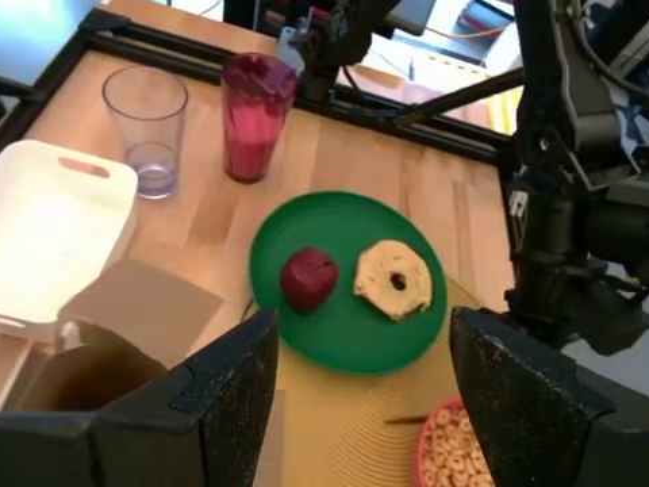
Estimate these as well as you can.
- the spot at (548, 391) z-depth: 6.6 centimeters
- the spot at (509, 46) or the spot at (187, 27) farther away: the spot at (509, 46)
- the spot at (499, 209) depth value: 73.8 centimeters
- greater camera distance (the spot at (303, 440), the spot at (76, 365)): the spot at (303, 440)
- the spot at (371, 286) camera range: 54.1 centimeters
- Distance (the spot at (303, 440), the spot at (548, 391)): 43.1 centimeters
